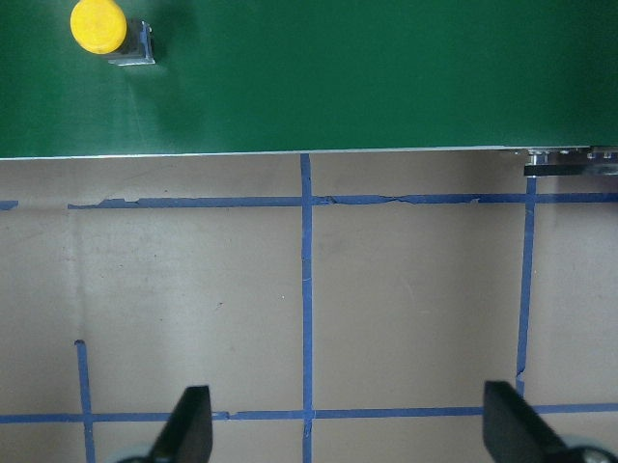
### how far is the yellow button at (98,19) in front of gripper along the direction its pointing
192 mm.

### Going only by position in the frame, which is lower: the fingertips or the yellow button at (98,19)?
The fingertips.

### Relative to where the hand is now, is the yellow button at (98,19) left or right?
Left.

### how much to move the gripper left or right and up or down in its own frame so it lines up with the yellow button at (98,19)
170 mm left and 194 mm up.

